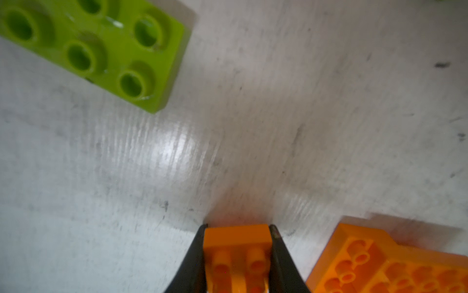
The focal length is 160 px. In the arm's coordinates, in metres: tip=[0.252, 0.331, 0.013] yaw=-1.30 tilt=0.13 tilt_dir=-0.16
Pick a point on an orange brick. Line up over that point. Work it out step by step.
Orange brick: pixel (236, 247)
Where the gripper would land: (238, 237)
Offset right in the picture: about -0.003 m
Offset up in the picture: about 0.012 m (measured in the arm's xy plane; from this camera angle, the point appears below the landing spot)
Picture right, in the arm's axes = (cos(yaw), sin(yaw)) = (cos(-1.30), sin(-1.30)) = (0.267, -0.964)
Picture up, in the arm's axes = (-sin(yaw), cos(yaw)) = (0.964, 0.267)
Move = offset right * picture right + offset up * picture up = -0.003 * (0.267, -0.964) + 0.012 * (0.964, 0.267) = (0.011, 0.006) m
Goal = tip + move = (0.252, 0.331) + (0.011, 0.006) = (0.263, 0.337) m
Length of the move = sqrt(0.011^2 + 0.006^2) = 0.013 m
Lined up to begin with (within 0.02 m)? 0.013 < 0.02, so yes
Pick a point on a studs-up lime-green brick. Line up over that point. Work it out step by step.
Studs-up lime-green brick: pixel (117, 42)
Where the gripper would land: (238, 237)
Offset right in the picture: about -0.045 m
Offset up in the picture: about 0.091 m
Picture right, in the arm's axes = (cos(yaw), sin(yaw)) = (cos(-1.30), sin(-1.30)) = (0.267, -0.964)
Picture up, in the arm's axes = (-sin(yaw), cos(yaw)) = (0.964, 0.267)
Move = offset right * picture right + offset up * picture up = -0.045 * (0.267, -0.964) + 0.091 * (0.964, 0.267) = (0.076, 0.068) m
Goal = tip + move = (0.252, 0.331) + (0.076, 0.068) = (0.328, 0.399) m
Length of the move = sqrt(0.076^2 + 0.068^2) = 0.102 m
Lined up to begin with (within 0.02 m)? 0.102 >= 0.02, so no
